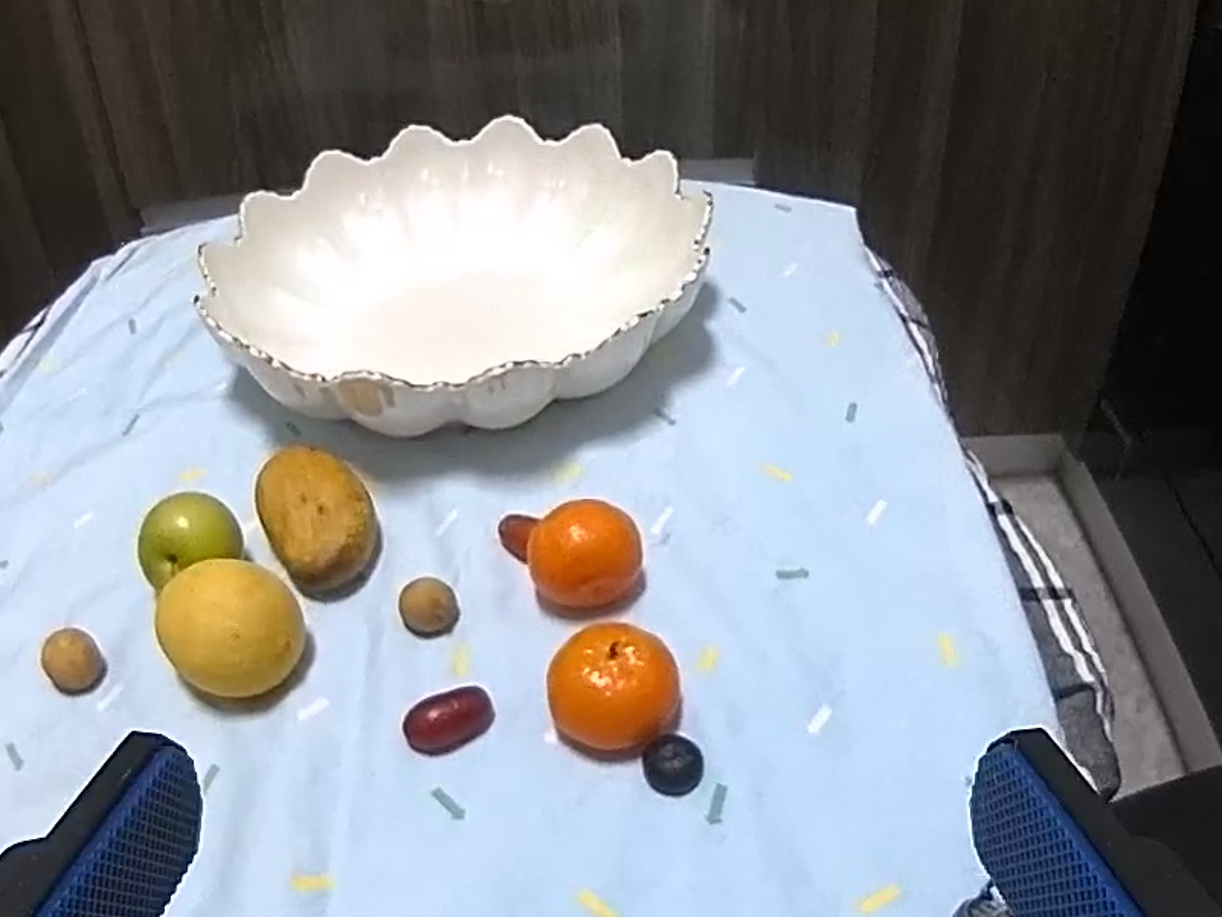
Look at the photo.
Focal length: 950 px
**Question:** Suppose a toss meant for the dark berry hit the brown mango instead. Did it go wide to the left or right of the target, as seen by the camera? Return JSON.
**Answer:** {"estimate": "left"}

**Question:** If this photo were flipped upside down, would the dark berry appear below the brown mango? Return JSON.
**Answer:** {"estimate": "no"}

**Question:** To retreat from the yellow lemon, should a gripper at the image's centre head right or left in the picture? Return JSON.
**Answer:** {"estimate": "right"}

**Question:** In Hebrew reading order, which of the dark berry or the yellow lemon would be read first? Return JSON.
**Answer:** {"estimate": "the dark berry"}

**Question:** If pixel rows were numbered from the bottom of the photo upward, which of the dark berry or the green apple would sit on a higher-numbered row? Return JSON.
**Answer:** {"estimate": "the green apple"}

